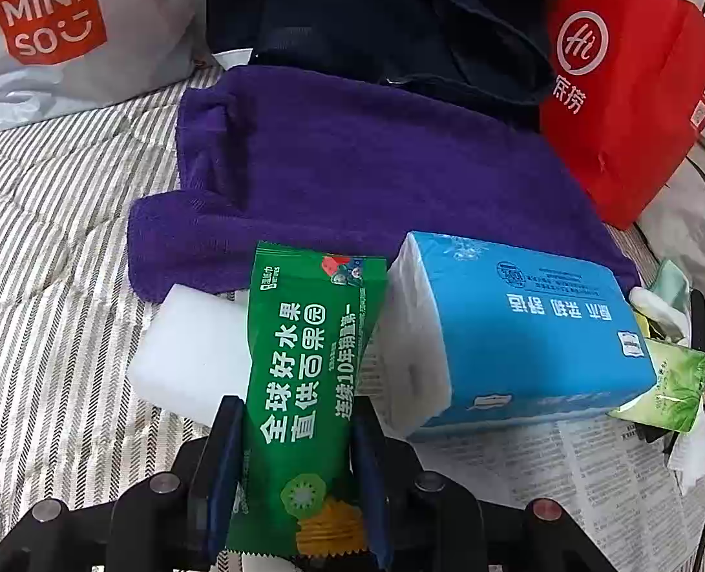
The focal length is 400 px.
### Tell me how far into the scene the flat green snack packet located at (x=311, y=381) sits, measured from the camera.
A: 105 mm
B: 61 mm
A

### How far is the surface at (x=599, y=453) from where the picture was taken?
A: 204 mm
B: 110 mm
A

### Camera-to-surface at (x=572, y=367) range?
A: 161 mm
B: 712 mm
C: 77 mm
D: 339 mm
A

